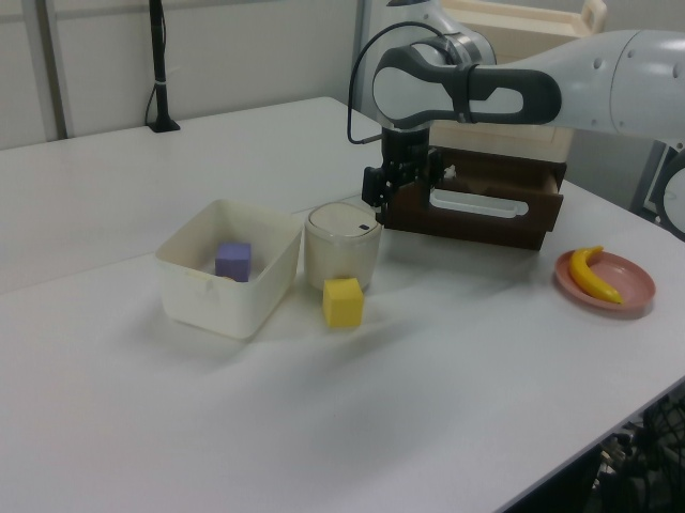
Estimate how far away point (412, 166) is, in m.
1.033
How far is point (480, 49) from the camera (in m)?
0.841
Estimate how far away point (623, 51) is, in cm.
65.5
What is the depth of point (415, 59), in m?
0.785
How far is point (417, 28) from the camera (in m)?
0.870
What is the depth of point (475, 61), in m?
0.834
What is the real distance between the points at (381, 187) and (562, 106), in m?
0.390
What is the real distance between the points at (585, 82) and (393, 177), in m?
0.393
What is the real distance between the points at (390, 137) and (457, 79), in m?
0.244
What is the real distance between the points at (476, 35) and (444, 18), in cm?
4.9
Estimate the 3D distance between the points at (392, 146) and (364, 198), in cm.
9.7
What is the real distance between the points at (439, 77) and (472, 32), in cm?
14.0
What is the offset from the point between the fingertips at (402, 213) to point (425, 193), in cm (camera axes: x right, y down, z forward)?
3.8, -3.2, 0.1
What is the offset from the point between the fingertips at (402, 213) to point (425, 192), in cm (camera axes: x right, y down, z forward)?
3.8, -3.4, 0.0
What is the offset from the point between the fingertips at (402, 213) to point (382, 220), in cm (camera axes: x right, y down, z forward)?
-3.6, 1.4, -3.3
